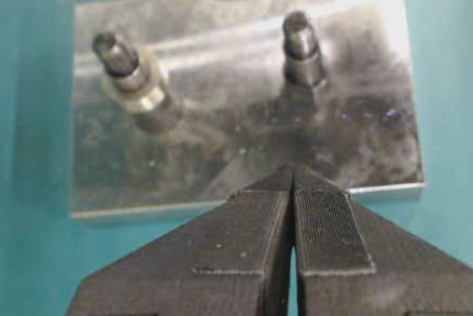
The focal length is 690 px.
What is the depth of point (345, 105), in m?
0.29
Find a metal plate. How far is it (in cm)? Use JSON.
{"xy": [217, 39], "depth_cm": 30.4}
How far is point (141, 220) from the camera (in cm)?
29.9
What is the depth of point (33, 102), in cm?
32.6
